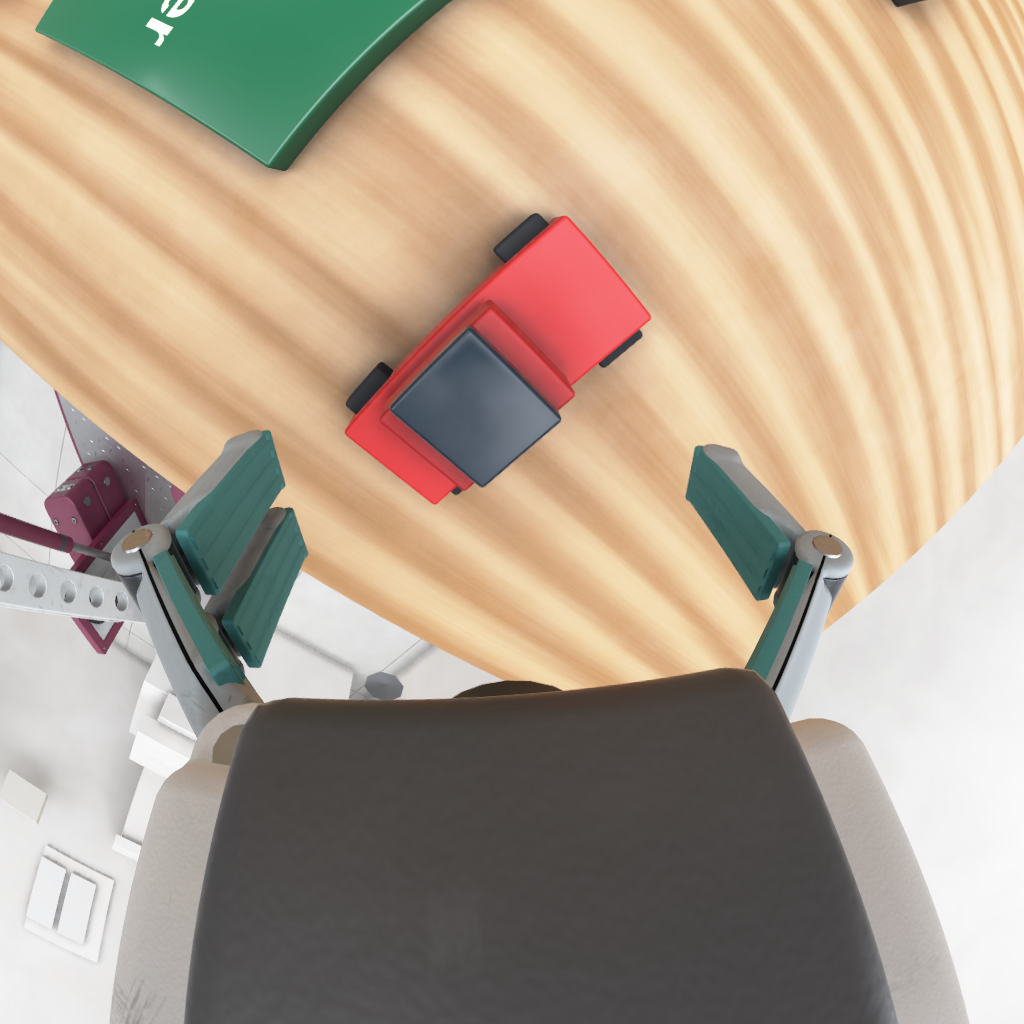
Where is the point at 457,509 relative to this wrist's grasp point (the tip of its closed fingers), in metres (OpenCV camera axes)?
(-0.025, 0.007, 0.136)

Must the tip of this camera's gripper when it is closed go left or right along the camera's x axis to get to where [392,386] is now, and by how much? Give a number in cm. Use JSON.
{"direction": "left", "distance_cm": 4.7}

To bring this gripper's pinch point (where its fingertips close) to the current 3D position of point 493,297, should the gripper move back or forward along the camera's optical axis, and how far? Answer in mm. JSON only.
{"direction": "forward", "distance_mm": 47}

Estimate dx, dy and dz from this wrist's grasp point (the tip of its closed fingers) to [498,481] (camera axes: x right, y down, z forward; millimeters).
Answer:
(-1, -8, 128)

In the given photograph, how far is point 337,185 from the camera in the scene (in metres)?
0.165

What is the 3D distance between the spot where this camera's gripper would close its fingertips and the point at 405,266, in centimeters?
12.7

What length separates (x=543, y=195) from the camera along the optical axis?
176 mm

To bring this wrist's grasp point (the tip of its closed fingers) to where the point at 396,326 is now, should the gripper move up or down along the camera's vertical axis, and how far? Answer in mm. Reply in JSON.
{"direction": "up", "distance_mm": 80}

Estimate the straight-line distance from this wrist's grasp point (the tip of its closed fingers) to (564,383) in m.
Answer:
0.069

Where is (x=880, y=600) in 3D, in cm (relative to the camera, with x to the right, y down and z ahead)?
(143.5, 34.5, 140.4)

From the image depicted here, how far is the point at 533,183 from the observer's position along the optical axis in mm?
173

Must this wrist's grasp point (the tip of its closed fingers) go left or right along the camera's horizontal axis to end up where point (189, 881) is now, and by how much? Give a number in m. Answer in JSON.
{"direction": "left", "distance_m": 0.023}

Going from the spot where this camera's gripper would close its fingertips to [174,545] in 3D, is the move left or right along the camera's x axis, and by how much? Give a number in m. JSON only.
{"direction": "left", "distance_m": 0.064}

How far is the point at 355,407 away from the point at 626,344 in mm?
132

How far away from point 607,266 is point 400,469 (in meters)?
0.133

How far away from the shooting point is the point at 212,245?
0.170m

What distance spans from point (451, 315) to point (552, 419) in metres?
0.064

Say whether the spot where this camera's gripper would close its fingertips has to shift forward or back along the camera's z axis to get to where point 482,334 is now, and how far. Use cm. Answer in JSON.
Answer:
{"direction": "forward", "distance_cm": 3.3}

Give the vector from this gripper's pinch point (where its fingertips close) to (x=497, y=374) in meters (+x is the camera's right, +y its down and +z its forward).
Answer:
(0.001, -0.042, 0.034)

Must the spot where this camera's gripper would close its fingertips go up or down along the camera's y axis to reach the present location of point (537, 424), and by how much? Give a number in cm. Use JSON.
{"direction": "up", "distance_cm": 2.5}
